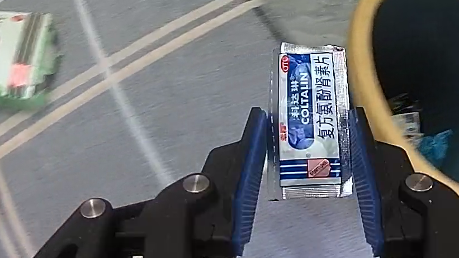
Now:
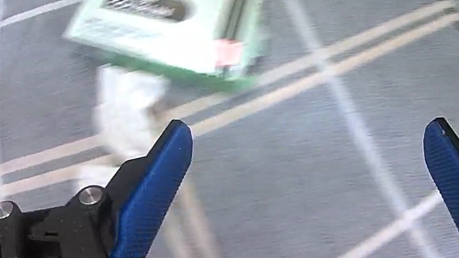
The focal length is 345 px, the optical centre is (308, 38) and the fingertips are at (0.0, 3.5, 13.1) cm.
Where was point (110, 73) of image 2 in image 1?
out of view
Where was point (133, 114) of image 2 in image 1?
out of view
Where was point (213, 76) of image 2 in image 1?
[12, 97]
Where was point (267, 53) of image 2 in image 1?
[57, 70]
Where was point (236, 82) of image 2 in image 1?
[31, 100]
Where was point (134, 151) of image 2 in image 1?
out of view
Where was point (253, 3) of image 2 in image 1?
[42, 25]
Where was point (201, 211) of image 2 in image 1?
[18, 217]
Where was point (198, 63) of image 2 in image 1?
[1, 87]
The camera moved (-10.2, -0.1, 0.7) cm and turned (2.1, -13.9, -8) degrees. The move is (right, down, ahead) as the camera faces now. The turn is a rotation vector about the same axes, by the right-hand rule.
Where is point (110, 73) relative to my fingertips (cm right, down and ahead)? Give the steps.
Same point in image 1: out of view, so can't triangulate
Depth by eye ≈ 19.2 cm
Right of the camera ≈ -12.5 cm
Down from the camera ≈ 2.3 cm
Offset = (right, down, depth) - fingertips = (-12.5, 2.3, 19.2) - (0.0, 3.5, 13.1) = (-12.5, -1.2, 6.1) cm
Would the fingertips close on that exact spot? no
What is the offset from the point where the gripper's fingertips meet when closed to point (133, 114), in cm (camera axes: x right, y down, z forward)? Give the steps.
Same point in image 1: out of view, so can't triangulate
Depth by eye ≈ 17.8 cm
Right of the camera ≈ -10.2 cm
Down from the camera ≈ 4.4 cm
Offset = (right, down, depth) - fingertips = (-10.2, 4.4, 17.8) - (0.0, 3.5, 13.1) = (-10.2, 0.9, 4.7) cm
Would the fingertips close on that exact spot? no
